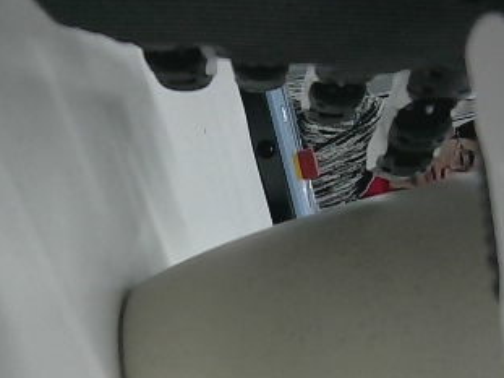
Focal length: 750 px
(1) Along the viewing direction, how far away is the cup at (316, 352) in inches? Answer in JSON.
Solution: {"result_in": 7.0}
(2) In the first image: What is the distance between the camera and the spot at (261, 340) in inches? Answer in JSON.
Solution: {"result_in": 7.2}
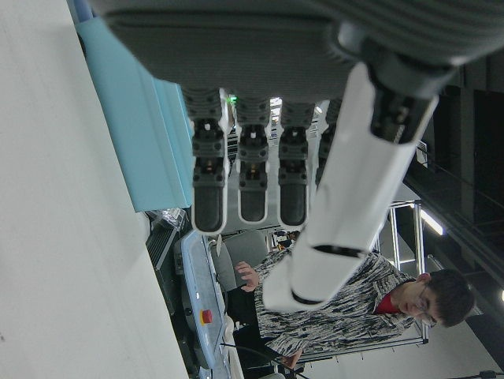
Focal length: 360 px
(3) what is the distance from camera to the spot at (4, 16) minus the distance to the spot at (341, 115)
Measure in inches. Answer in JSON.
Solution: {"result_in": 11.7}
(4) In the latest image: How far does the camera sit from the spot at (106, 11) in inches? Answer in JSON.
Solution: {"result_in": 2.8}
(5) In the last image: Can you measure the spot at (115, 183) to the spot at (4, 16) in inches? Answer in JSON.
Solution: {"result_in": 10.0}
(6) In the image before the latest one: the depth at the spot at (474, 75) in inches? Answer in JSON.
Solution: {"result_in": 3.3}
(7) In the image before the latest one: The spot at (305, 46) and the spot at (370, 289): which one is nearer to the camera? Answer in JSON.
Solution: {"result": "spot at (305, 46)"}
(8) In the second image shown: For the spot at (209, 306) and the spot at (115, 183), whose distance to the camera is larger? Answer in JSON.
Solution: {"result": "spot at (209, 306)"}
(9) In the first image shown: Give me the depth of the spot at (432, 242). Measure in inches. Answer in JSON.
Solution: {"result_in": 7.0}
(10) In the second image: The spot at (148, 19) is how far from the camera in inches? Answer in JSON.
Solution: {"result_in": 2.9}
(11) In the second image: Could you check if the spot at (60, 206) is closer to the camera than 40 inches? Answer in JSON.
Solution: {"result": true}
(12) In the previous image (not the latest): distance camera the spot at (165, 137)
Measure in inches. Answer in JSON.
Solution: {"result_in": 12.1}
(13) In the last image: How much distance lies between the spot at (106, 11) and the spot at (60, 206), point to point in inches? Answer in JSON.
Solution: {"result_in": 15.6}
